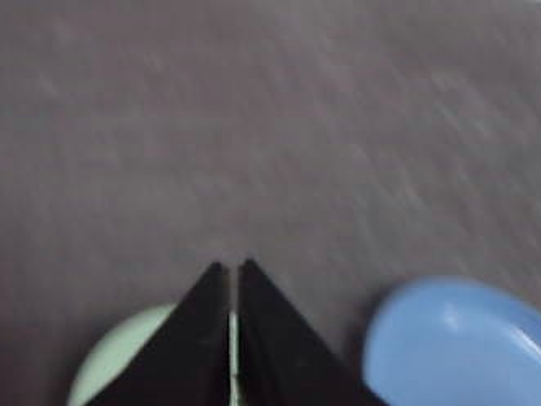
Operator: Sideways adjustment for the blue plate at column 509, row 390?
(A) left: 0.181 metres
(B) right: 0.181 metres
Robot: B
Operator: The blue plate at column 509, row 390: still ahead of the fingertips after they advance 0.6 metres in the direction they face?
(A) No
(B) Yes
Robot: A
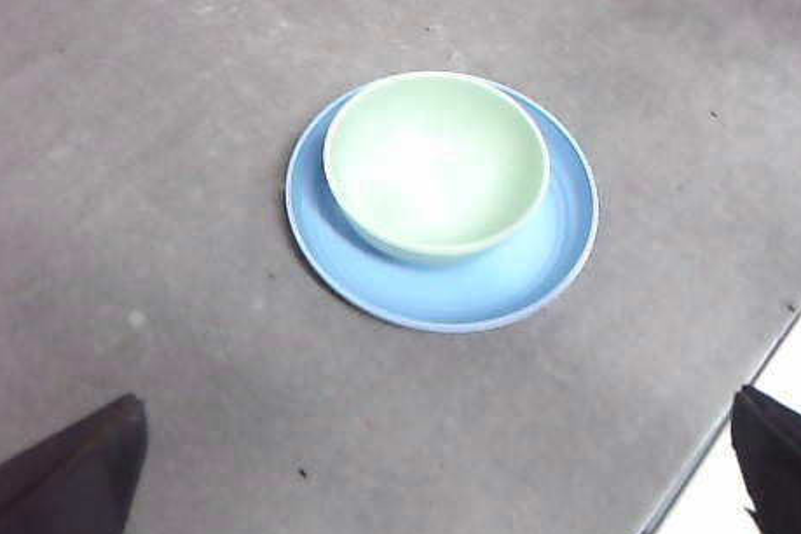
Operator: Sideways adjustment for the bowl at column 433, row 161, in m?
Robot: Left: 0.007 metres
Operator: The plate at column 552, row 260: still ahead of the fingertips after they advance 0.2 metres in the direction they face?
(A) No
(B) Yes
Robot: B
